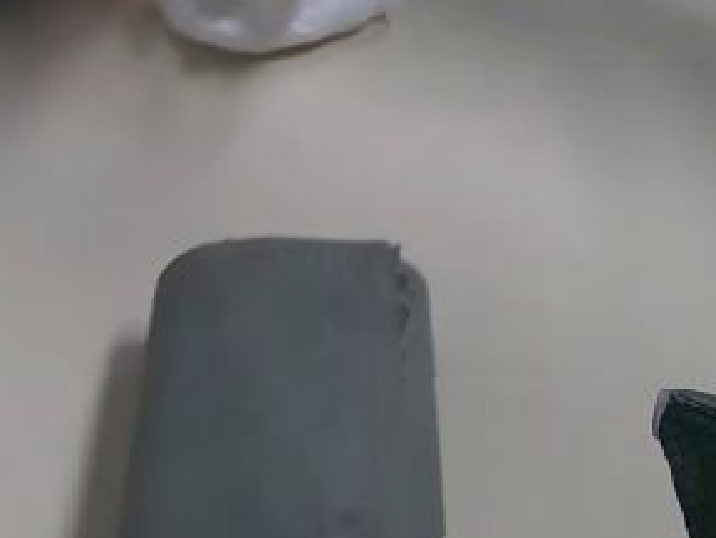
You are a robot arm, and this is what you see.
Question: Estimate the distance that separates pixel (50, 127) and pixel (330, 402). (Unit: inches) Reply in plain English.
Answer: In the real scene, pixel (50, 127) and pixel (330, 402) are separated by 6 inches, point to point.

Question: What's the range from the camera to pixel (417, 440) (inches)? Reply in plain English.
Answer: In this image, the depth of pixel (417, 440) is roughly 7 inches.

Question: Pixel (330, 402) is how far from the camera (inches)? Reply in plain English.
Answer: The camera is separated from pixel (330, 402) by 7 inches.

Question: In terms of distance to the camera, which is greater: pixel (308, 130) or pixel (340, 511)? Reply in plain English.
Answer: Out of pixel (308, 130) and pixel (340, 511), the one further from the camera is pixel (308, 130).

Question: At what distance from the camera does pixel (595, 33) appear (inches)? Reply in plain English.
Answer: The depth at pixel (595, 33) is 12 inches.

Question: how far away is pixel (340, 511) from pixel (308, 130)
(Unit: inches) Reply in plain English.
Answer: A string stretched from pixel (308, 130) to pixel (340, 511) would measure 5 inches.

